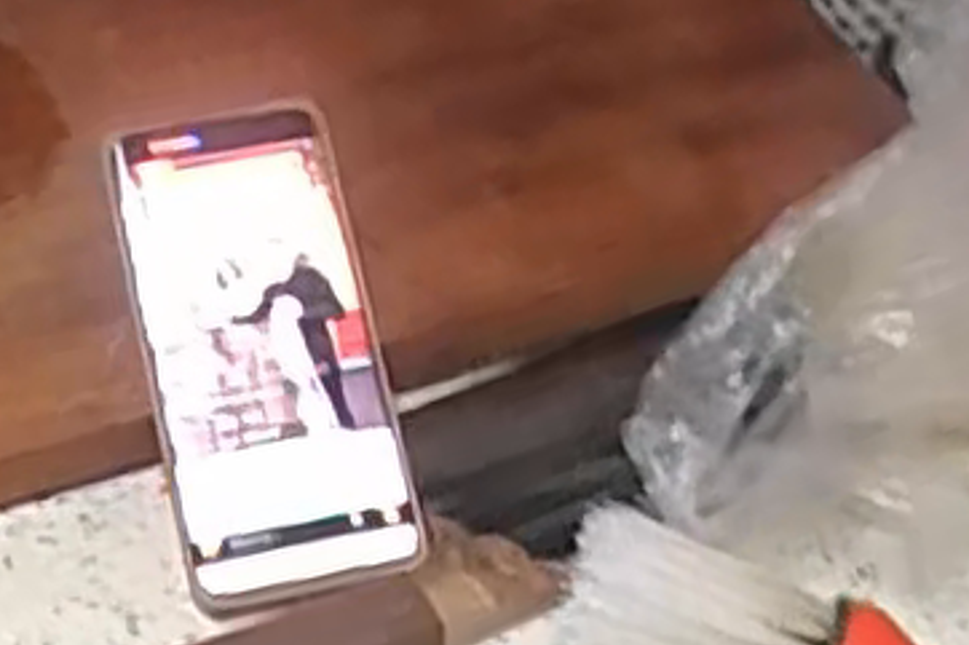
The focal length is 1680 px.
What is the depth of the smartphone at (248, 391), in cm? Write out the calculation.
Edge pixels: (212, 120), (312, 592)
Physical size across the line of sight ≈ 15.1 cm
Size in pixels = √((312 - 212)² + (592 - 120)²) = 482 px
Distance from the camera = focal length × physical size / size in pixels = 1680 × 15.1 / 482 = 52.6 cm
